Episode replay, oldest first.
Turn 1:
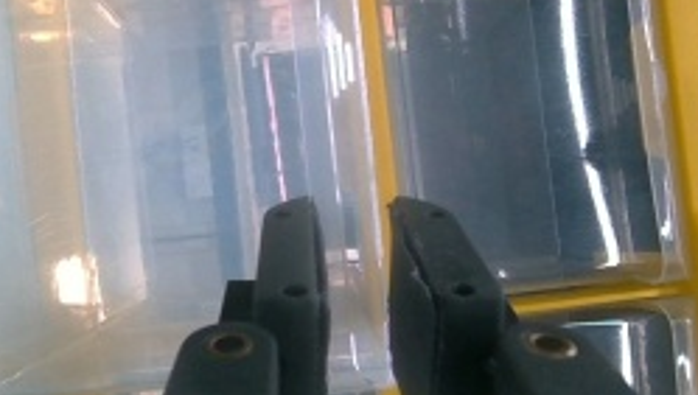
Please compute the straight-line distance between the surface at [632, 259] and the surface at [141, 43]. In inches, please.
6.2 inches
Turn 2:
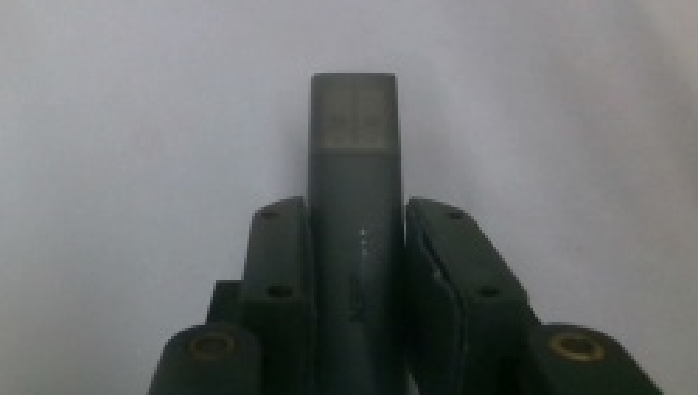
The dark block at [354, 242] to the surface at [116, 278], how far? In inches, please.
2.6 inches
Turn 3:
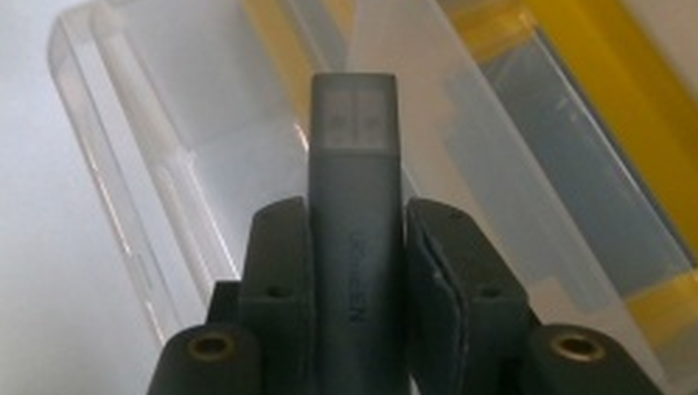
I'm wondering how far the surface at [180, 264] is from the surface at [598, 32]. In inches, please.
9.4 inches
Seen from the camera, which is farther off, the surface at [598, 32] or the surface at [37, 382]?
the surface at [37, 382]
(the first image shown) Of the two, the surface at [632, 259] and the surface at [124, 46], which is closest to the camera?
the surface at [124, 46]
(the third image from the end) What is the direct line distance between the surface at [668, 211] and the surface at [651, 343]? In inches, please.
1.6 inches
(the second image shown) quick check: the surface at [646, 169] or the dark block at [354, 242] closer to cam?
the dark block at [354, 242]
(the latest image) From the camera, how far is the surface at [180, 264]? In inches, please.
11.9 inches
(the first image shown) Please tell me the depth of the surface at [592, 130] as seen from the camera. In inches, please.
7.8 inches
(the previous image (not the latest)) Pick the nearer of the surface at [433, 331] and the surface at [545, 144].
the surface at [433, 331]
